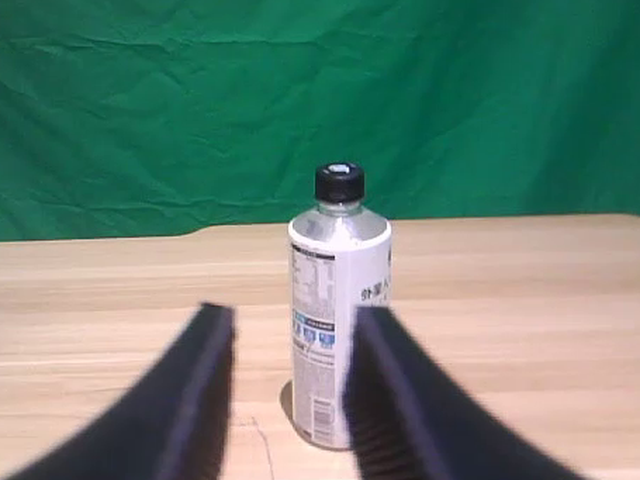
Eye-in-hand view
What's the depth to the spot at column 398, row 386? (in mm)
92
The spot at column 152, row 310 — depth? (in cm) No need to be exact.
64
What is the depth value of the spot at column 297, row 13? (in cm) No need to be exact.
96
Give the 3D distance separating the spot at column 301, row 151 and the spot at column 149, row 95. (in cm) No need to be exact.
24
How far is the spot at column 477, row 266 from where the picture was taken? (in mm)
719
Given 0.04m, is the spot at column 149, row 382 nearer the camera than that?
Nope
